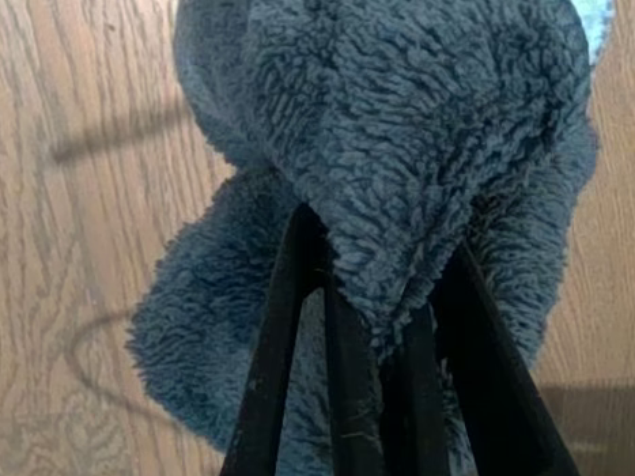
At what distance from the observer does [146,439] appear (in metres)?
0.571

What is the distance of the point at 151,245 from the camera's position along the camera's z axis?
520 millimetres

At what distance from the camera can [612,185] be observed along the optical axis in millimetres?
509

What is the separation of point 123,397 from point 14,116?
187mm

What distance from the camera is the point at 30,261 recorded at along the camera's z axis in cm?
52.4

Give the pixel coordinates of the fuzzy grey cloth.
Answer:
[374,60]

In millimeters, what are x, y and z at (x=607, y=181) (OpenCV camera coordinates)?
(163, -32, 508)

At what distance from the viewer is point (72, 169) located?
1.648ft

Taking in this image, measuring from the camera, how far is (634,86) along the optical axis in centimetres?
48.7

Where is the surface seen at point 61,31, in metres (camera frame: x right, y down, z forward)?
(-0.136, -0.110, 0.473)

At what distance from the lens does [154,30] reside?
1.552ft

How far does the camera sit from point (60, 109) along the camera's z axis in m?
0.489
